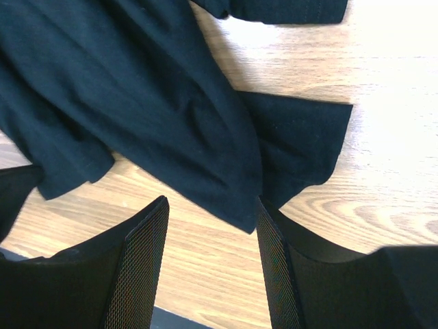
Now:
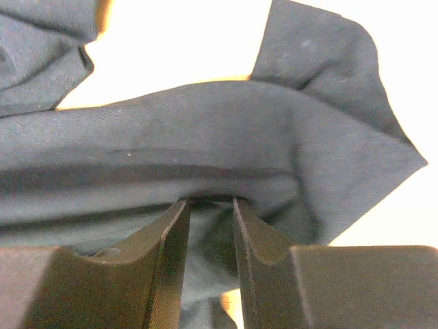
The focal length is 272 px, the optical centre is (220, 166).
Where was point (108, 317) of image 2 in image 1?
on the gripper
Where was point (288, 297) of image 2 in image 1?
on the gripper
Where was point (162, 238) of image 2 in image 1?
on the gripper
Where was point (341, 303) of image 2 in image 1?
on the gripper
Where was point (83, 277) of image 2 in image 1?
on the gripper
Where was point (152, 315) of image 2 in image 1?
on the gripper
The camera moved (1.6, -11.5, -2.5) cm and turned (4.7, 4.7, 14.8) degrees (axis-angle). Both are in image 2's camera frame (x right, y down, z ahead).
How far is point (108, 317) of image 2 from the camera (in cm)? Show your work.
Match in image 1: it moves with the camera, so can't triangulate
Depth ≈ 5.5 cm
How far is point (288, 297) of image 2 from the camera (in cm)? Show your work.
Match in image 1: it moves with the camera, so can't triangulate
Depth ≈ 4.1 cm
